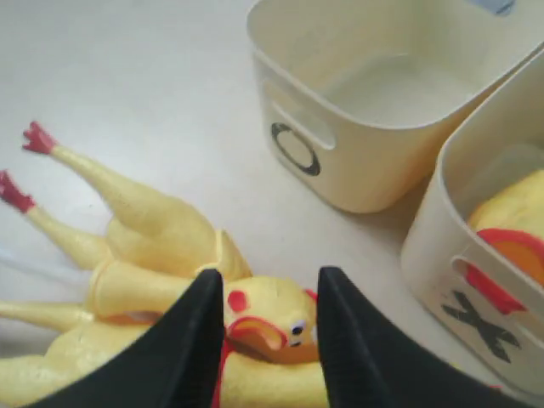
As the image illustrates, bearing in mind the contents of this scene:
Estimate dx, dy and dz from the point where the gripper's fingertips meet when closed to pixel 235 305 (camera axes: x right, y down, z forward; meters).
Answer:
(-0.022, 0.044, 0.145)

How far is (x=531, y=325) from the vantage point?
9.46 inches

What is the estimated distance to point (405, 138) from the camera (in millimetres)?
273

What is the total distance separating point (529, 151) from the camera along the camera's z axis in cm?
41.5

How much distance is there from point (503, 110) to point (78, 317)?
0.334m

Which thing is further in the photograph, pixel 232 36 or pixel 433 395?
pixel 232 36

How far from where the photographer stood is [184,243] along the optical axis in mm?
301

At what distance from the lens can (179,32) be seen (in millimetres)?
546

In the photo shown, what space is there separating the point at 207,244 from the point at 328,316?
213 millimetres

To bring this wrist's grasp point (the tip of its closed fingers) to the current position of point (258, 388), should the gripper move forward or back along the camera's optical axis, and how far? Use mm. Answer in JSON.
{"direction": "forward", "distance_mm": 129}

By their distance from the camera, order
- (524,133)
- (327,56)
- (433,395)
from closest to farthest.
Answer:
(433,395), (524,133), (327,56)

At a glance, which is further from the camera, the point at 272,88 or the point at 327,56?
the point at 327,56

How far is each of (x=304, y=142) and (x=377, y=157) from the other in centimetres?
6.8

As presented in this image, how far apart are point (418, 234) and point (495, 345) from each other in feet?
0.291

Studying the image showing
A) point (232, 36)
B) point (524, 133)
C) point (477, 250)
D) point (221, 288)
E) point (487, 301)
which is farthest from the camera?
point (232, 36)

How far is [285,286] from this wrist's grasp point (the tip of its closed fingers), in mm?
159

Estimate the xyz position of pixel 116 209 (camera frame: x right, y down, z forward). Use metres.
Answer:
(-0.111, 0.017, 0.302)

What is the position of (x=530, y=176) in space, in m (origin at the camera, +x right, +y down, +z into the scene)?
(0.178, -0.007, 0.289)

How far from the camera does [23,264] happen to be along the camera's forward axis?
296 millimetres

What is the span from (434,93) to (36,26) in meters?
0.512

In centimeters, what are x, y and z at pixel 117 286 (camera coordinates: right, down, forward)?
(-10.1, 6.7, 27.7)

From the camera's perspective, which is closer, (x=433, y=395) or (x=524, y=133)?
(x=433, y=395)

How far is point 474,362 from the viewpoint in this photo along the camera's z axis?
1.050 ft

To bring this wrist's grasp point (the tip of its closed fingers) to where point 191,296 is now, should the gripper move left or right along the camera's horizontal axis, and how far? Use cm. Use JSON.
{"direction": "left", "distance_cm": 1.8}

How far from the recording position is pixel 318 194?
1.323ft

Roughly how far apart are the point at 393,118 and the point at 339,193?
142 mm

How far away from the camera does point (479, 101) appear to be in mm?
280
